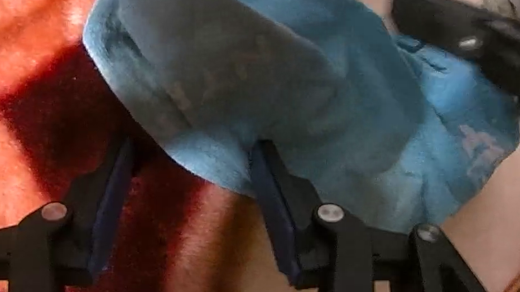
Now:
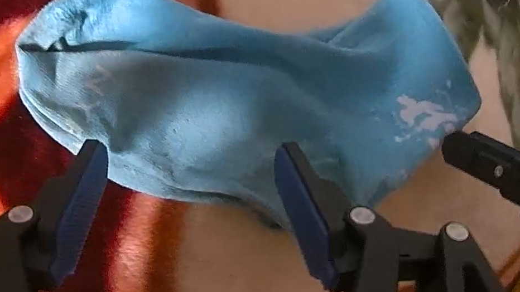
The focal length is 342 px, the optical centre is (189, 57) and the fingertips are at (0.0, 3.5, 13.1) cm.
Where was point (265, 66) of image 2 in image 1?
[361, 57]
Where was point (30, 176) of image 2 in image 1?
[80, 159]
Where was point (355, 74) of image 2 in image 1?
[428, 90]
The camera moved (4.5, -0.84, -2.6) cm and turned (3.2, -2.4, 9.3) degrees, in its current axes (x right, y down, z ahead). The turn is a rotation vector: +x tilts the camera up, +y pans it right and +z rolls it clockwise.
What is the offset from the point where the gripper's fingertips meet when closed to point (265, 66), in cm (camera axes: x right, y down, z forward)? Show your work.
Same point in image 1: (361, 57)
Lens distortion: too large to triangulate
Estimated depth ≈ 15.5 cm
Right of the camera = (x - centre x) * depth / focal length = (265 - 189) * 15.5 / 342 = 3.4 cm
Down from the camera = (y - centre y) * depth / focal length = (66 - 57) * 15.5 / 342 = 0.4 cm
Offset = (right, down, depth) - fingertips = (3.4, 0.4, 15.5) - (0.0, 3.5, 13.1) = (3.4, -3.1, 2.4) cm
Is that point where the fingertips would close? no
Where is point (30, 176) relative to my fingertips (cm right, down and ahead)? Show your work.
Same point in image 1: (80, 159)
Lens distortion: too large to triangulate
Estimated depth ≈ 13.6 cm
Right of the camera ≈ -7.1 cm
Down from the camera ≈ 5.4 cm
Offset = (right, down, depth) - fingertips = (-7.1, 5.4, 13.6) - (0.0, 3.5, 13.1) = (-7.1, 1.9, 0.5) cm
Is that point where the fingertips would close? no
